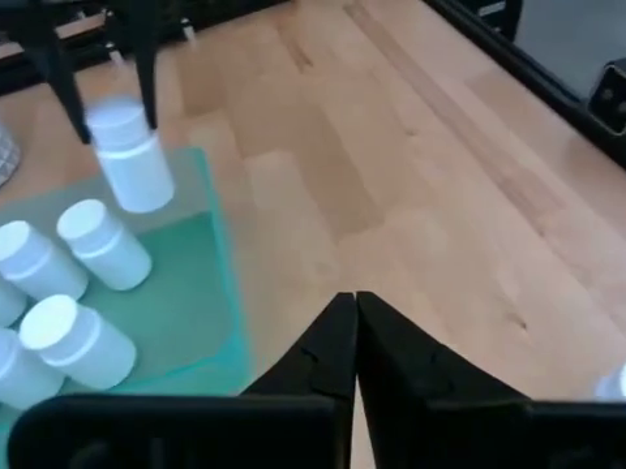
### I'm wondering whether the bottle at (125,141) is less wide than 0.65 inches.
no

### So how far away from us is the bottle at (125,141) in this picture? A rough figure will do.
I'd say 10 inches.

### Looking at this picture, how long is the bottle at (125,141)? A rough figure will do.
Roughly 3 inches at its longest.

